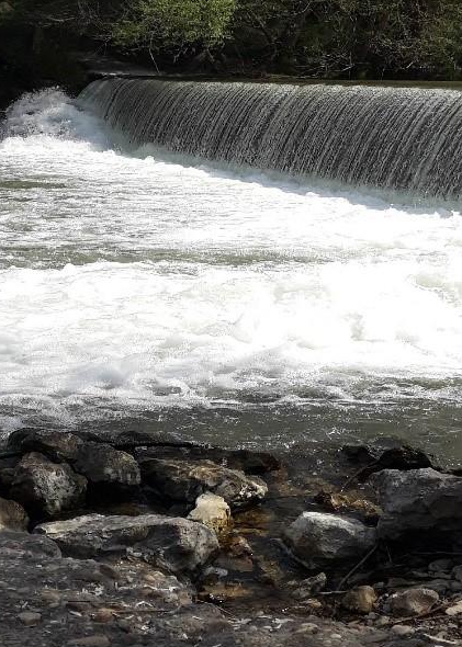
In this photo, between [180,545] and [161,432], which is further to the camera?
[161,432]

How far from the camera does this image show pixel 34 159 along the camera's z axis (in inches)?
688

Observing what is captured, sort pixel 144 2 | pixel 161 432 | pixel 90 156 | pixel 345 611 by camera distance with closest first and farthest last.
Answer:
pixel 345 611 → pixel 161 432 → pixel 90 156 → pixel 144 2

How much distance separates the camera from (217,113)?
17.2m

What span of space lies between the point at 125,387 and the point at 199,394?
42cm

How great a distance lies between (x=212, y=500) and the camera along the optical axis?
13.2ft

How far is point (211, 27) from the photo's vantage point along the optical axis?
20.7m

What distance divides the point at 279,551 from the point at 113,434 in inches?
53.5

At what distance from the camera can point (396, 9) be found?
20.7m

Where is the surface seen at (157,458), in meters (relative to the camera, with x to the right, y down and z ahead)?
(-0.34, 0.62, 4.53)

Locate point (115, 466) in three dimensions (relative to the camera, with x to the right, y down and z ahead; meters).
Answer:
(-0.50, 0.62, 4.28)

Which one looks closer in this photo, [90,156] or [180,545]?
[180,545]

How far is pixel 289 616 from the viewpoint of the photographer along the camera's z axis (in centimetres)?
314

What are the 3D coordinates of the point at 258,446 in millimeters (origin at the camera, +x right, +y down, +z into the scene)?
(134, 597, 4718)

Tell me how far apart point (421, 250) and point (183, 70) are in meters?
15.1

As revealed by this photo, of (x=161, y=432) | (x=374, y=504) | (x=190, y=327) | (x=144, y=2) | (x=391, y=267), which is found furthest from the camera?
(x=144, y=2)

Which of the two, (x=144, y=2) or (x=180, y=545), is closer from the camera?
(x=180, y=545)

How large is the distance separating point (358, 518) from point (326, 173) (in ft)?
36.2

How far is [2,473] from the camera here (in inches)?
166

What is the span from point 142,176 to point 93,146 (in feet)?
16.3

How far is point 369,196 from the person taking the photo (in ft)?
43.6

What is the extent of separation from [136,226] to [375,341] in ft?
15.6

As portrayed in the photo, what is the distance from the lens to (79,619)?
2.68 m
